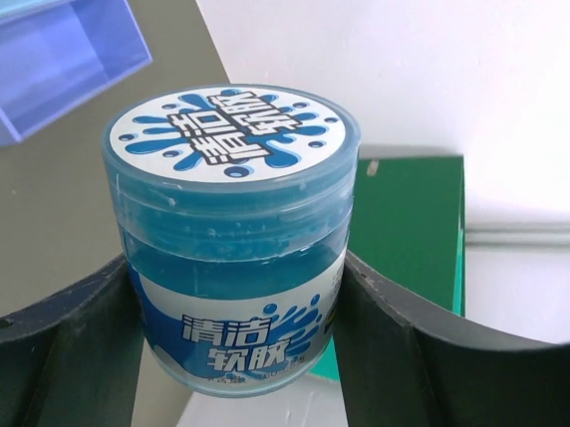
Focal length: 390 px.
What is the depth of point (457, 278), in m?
0.435
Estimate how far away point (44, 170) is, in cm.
36.2
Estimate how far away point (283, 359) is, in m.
0.107
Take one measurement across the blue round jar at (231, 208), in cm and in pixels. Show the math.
Physical size ~ 9.2 cm
Edges: (231, 85), (231, 396)
Size in pixels = 396 - 85 = 311 px
